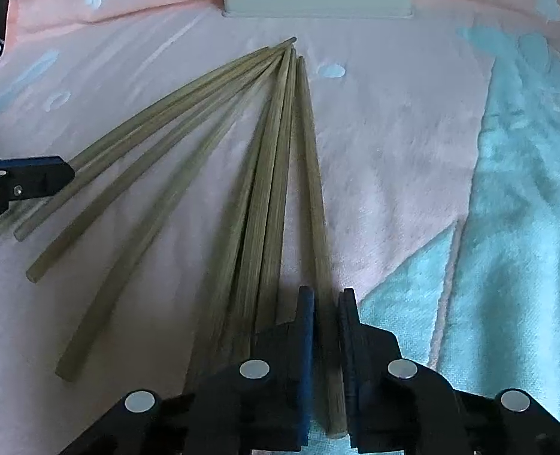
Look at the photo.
> Which is closer to the camera if you compare pixel (414, 75) and pixel (10, 194)?
Of pixel (414, 75) and pixel (10, 194), the lower depth value goes to pixel (10, 194).
> the depth at pixel (142, 272)?
Pixel (142, 272) lies at roughly 5.9 inches from the camera.
> Guess how far the pink towel at (412, 134) is from the lens.
The image puts the pink towel at (412, 134) at a depth of 7.2 inches.
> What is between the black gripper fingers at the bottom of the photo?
One end of a long thin stick is between the gripper fingers.
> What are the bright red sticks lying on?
The sticks are brownish, not bright red, and they are lying on a cloth.
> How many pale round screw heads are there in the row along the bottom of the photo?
Four screw heads
> camera to pixel (558, 121) distance pls
Pixel (558, 121) is at a depth of 7.1 inches.
